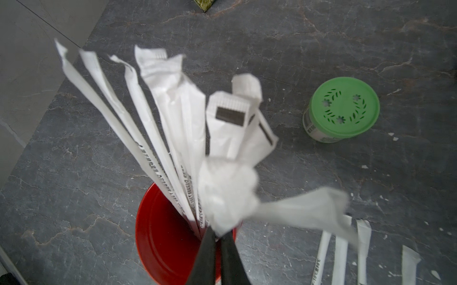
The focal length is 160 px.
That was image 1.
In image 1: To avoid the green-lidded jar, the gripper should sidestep left.
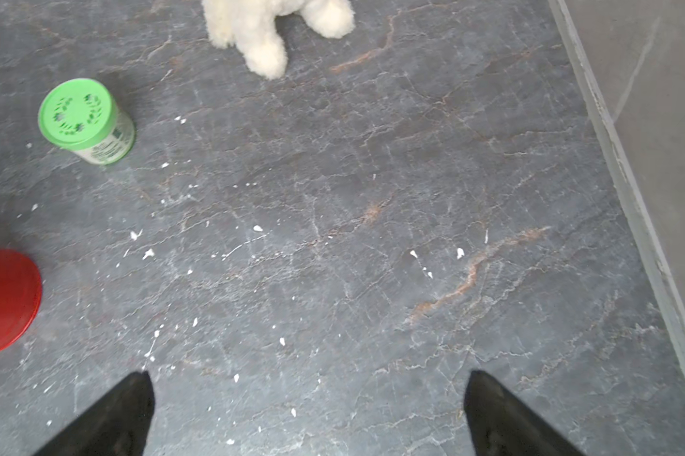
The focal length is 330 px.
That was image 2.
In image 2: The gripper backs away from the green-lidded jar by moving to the right.
